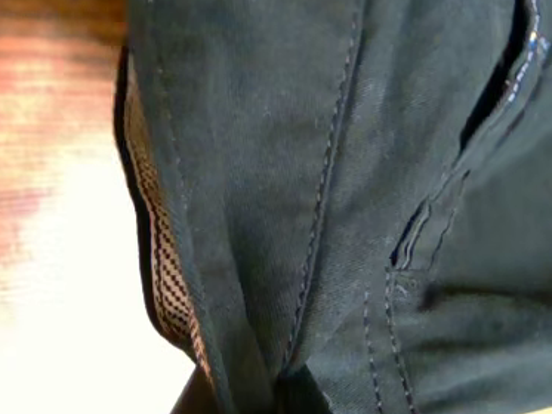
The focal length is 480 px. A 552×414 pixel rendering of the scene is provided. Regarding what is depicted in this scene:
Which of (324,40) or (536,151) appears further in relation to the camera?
(536,151)

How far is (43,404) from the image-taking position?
0.588 feet

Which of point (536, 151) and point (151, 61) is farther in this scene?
point (536, 151)

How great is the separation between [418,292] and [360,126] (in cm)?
9.6

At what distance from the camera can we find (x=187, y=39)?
0.139 metres

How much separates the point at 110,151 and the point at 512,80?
170mm

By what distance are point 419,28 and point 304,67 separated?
0.165ft

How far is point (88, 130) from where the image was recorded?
0.144m

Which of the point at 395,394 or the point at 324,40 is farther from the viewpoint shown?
the point at 395,394

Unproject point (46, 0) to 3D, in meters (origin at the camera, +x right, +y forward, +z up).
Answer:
(-0.062, 0.124, 0.055)

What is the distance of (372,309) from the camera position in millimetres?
222

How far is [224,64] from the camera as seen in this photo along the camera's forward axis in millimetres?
147

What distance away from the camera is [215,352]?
8.0 centimetres

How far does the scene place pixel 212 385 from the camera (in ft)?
0.236

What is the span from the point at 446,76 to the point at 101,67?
0.429 ft

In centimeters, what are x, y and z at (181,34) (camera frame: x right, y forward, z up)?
(-2.8, 13.8, 5.0)

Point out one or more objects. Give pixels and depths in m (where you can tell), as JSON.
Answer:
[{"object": "mesh inner band", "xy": [167, 268]}, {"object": "pinched black cloth", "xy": [446, 150], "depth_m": 0.206}]

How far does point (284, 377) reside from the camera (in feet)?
0.250
